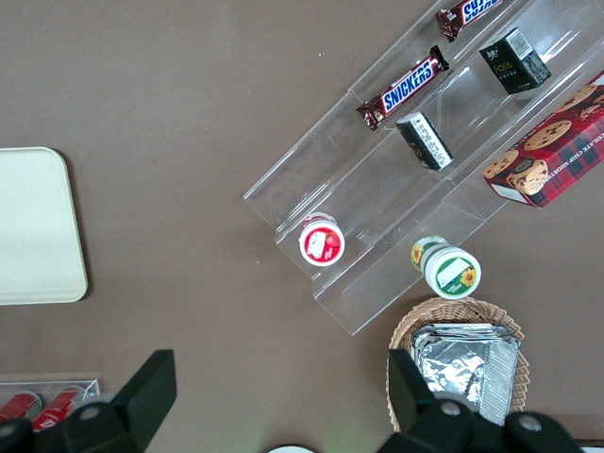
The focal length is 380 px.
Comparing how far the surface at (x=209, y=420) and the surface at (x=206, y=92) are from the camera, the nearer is the surface at (x=206, y=92).
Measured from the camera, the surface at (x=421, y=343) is 0.59 m away.
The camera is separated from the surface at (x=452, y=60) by 0.52 m.
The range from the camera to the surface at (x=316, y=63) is 0.56 m.
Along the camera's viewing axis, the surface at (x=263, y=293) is 0.64 m out.
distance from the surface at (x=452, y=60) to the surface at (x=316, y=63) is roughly 0.19 m
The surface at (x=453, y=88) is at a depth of 0.56 m.
